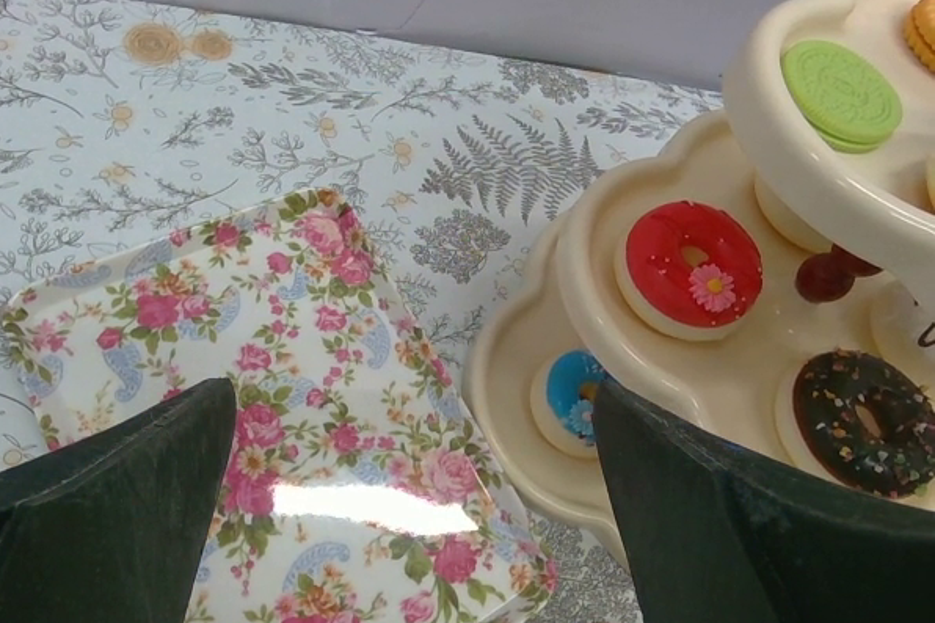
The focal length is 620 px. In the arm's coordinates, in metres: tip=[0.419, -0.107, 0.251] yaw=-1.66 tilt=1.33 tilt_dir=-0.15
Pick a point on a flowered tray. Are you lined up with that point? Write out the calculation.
Flowered tray: pixel (372, 553)
Spot straight below the gripper: (320, 518)
Offset right in the image: about 0.031 m
Offset up in the image: about -0.017 m
Image right, in the arm's axes = (cos(yaw), sin(yaw)) = (cos(-1.66), sin(-1.66)) = (-0.089, -0.996)
Image up, in the arm's axes = (-sin(yaw), cos(yaw)) = (0.996, -0.089)
Move = offset right * image right + offset up * image up = 0.031 * (-0.089, -0.996) + (-0.017) * (0.996, -0.089) = (-0.020, -0.029) m
Goal = tip + move = (0.419, -0.107) + (-0.020, -0.029) = (0.399, -0.136) m
Distance to move = sqrt((-0.020)^2 + (-0.029)^2) = 0.035 m
Lined up (within 0.02 m)? 0.035 >= 0.02, so no
